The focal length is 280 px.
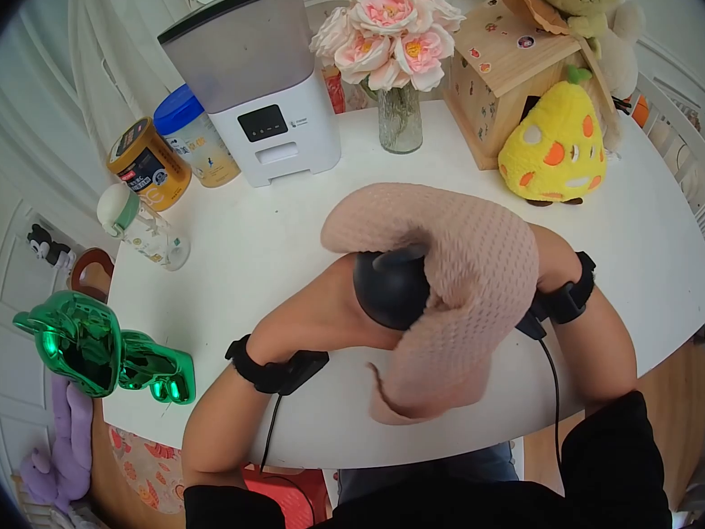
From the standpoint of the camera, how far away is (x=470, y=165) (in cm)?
40.3

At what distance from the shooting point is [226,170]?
0.45 m

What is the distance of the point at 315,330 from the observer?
21.5 centimetres

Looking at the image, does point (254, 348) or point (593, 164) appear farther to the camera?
point (593, 164)

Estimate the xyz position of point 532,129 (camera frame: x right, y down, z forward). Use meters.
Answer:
(0.236, -0.178, 0.279)

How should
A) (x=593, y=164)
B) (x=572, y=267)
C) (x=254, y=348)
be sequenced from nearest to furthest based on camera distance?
(x=572, y=267)
(x=254, y=348)
(x=593, y=164)

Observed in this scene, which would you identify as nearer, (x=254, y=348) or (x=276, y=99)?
(x=254, y=348)

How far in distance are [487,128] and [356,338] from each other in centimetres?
36.0

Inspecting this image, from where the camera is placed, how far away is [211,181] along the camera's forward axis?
466 mm

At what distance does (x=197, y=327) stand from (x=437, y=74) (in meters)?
0.48

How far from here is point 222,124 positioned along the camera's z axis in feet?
1.08

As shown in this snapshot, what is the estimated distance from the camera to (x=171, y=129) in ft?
1.12

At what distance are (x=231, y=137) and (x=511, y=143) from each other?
0.40m

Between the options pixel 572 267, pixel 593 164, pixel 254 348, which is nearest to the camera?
pixel 572 267

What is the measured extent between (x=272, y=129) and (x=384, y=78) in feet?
0.57

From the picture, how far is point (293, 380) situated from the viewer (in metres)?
0.28

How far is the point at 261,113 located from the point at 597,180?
50.1cm

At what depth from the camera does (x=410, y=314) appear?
18.3 centimetres

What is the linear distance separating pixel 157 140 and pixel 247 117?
242 millimetres

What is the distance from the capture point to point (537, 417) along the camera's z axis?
0.25 meters

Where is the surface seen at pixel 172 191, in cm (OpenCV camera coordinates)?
(-37.5, -14.8, 47.5)

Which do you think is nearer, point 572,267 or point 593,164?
point 572,267

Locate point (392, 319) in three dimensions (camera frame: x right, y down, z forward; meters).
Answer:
(0.028, 0.039, 0.191)
